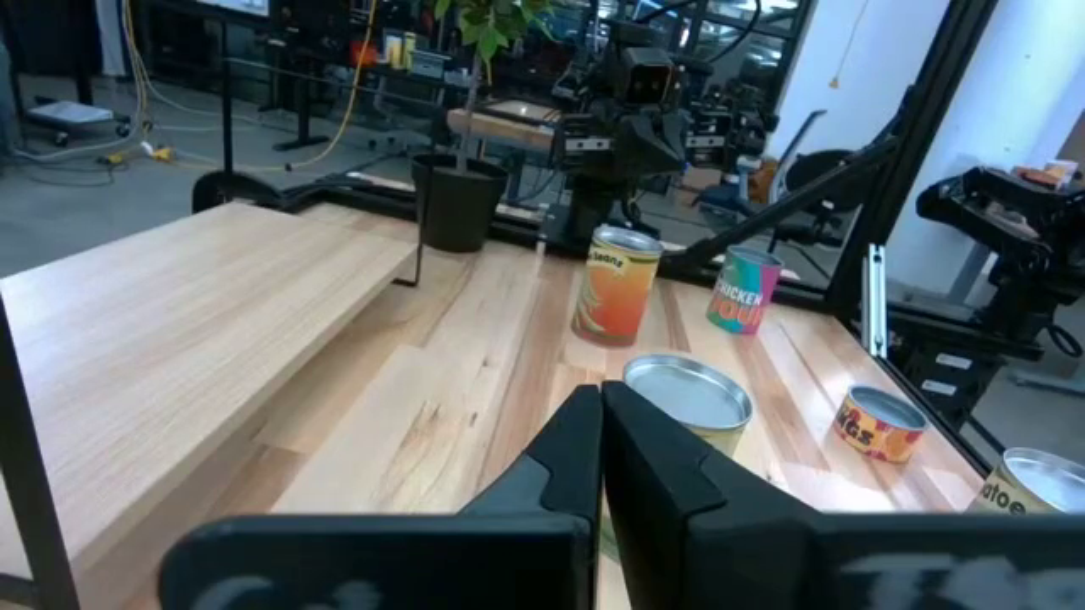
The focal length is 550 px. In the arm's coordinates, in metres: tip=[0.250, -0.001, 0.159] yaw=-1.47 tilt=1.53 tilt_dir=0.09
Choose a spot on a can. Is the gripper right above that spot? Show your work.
Can: pixel (623, 255)
Going straight down, the gripper lands: below the image
Gap right in the image ~ 0.074 m
Gap up in the image ~ 0.378 m
Image right, in the arm's axes = (cos(yaw), sin(yaw)) = (cos(-1.47), sin(-1.47)) = (0.101, -0.995)
Image up, in the arm's axes = (-sin(yaw), cos(yaw)) = (0.995, 0.101)
Move = gap right * image right + gap up * image up = 0.074 * (0.101, -0.995) + 0.378 * (0.995, 0.101) = (0.384, -0.035) m
Goal = tip + move = (0.250, -0.001) + (0.384, -0.035) = (0.634, -0.036) m
Distance to move = sqrt(0.384**2 + (-0.035)**2) = 0.386 m
Lined up (within 0.02 m)? 0.386 >= 0.02, so no
